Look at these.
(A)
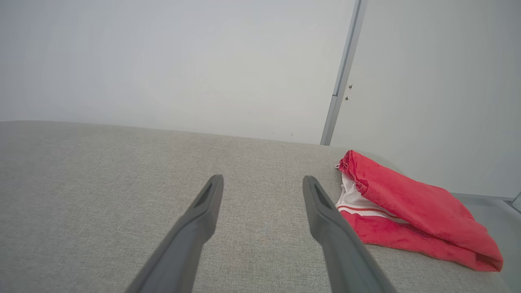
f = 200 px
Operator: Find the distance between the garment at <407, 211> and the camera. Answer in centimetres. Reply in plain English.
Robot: It's about 24.7 centimetres away.
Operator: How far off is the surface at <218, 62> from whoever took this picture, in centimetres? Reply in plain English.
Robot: Estimated at 59.0 centimetres.
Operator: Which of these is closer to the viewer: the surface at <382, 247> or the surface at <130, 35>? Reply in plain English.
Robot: Going with the surface at <382, 247>.
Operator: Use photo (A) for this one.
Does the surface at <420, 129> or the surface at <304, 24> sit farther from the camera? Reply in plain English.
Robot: It would be the surface at <420, 129>.
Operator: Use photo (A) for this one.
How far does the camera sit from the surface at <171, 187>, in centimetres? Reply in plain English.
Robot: Approximately 29.3 centimetres.
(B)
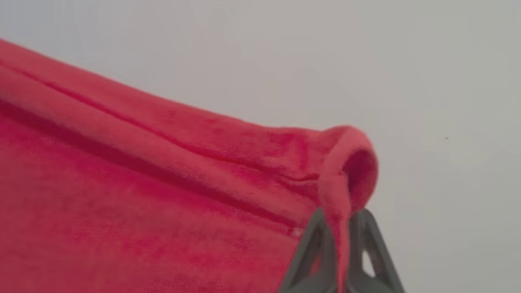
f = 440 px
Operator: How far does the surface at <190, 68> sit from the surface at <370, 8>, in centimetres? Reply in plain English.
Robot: Roughly 16.8 centimetres in a straight line.
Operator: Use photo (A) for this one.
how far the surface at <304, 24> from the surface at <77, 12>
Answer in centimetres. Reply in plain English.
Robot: The distance is about 62.9 centimetres.
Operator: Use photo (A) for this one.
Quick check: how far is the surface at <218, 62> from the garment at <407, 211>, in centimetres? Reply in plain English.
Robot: roughly 56.5 centimetres
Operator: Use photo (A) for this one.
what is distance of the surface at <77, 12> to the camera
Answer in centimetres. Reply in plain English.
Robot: Somewhere near 52.4 centimetres.
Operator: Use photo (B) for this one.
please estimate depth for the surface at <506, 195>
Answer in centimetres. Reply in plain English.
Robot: 34.1 centimetres.
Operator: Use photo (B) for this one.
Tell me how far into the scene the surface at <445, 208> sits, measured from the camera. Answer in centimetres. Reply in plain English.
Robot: The depth is 35.4 centimetres.
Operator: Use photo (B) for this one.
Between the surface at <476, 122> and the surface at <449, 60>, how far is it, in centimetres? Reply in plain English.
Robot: Approximately 5.8 centimetres.
